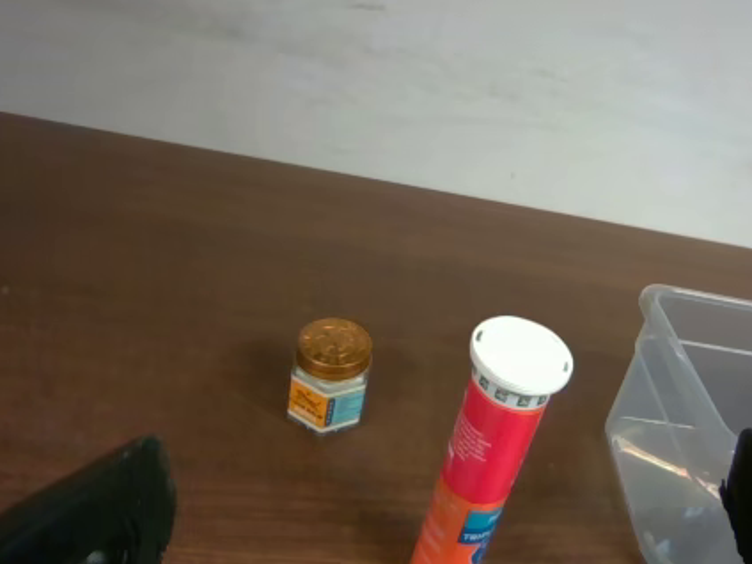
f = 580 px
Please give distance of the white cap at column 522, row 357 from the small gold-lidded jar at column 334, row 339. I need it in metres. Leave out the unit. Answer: 0.148
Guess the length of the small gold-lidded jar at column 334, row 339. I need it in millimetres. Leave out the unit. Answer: 61
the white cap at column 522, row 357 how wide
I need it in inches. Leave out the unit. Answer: 1.3
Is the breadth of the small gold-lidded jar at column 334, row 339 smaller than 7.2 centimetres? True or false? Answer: True
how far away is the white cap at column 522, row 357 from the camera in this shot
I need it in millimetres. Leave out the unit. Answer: 181
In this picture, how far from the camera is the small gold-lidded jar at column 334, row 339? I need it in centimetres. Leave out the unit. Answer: 30.2
